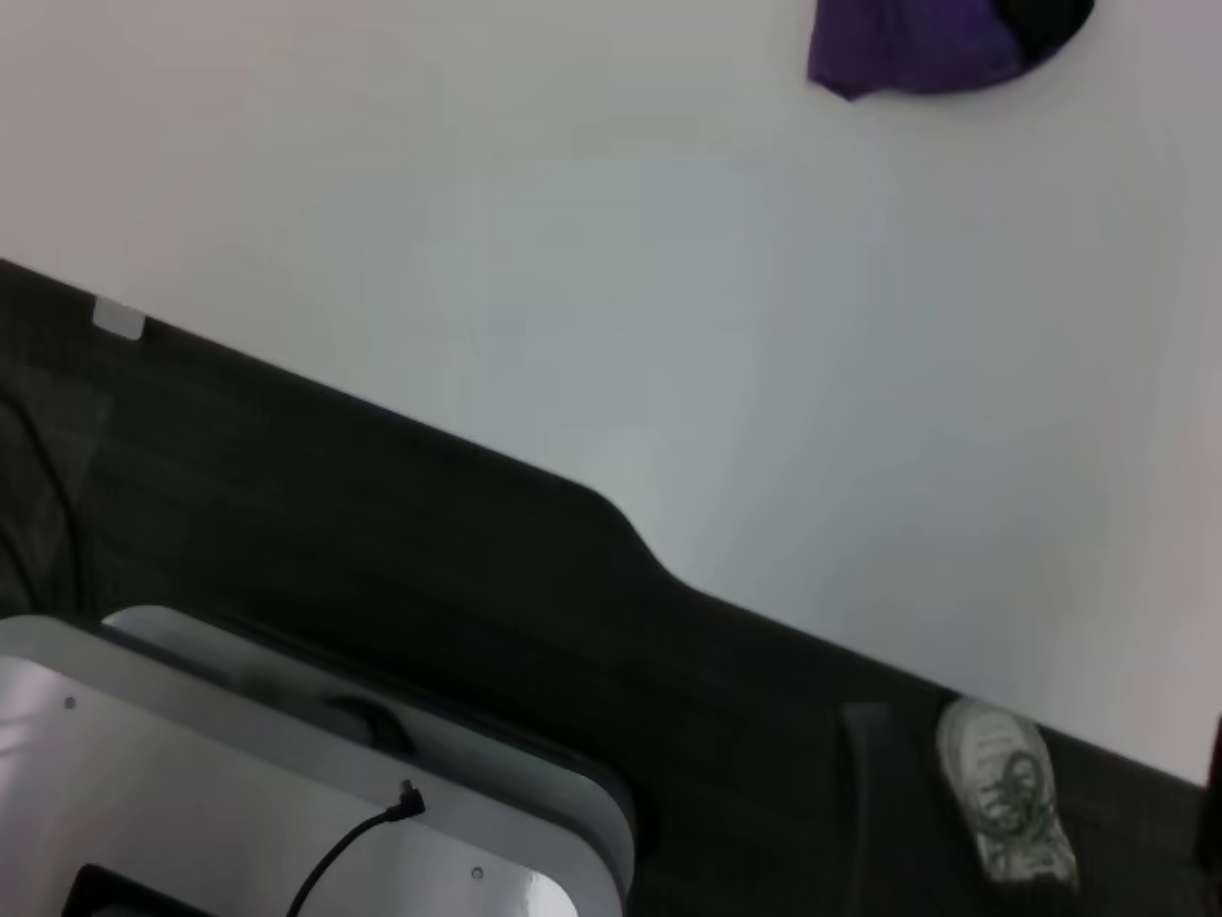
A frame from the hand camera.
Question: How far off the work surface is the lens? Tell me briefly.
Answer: The camera is 51 cm above the work surface.

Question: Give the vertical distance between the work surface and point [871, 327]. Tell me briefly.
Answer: Measured up from the work surface, point [871, 327] is at 0 cm.

